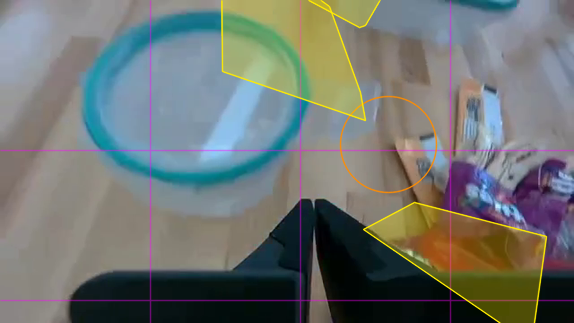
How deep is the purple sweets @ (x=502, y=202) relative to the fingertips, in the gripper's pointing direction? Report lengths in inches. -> 2.6 inches ahead.
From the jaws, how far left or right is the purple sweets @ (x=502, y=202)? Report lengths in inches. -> 4.9 inches to the right.
